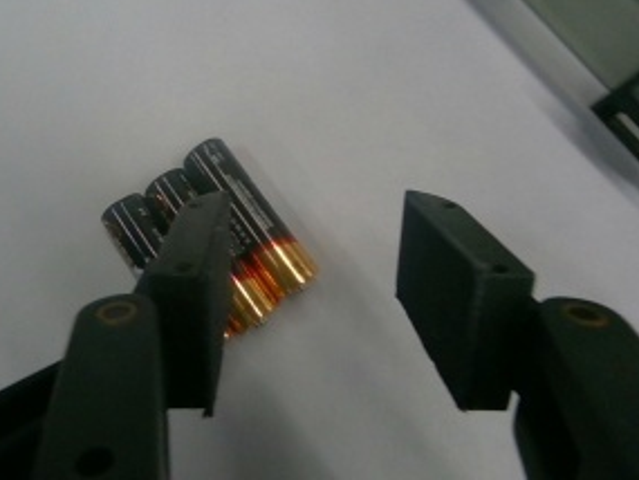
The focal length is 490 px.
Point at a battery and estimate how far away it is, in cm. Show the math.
Pixel: (272, 250)
Opposite edges: (197, 149), (302, 289)
Size in pixels = √((302 − 197)² + (289 − 149)²) = 175 px
Real size ≈ 4.9 cm
Depth = focal length × real size / size in pixels = 490 × 4.9 / 175 = 13.7 cm
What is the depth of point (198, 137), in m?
0.155
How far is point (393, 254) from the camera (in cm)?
14.4
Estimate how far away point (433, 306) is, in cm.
8.6
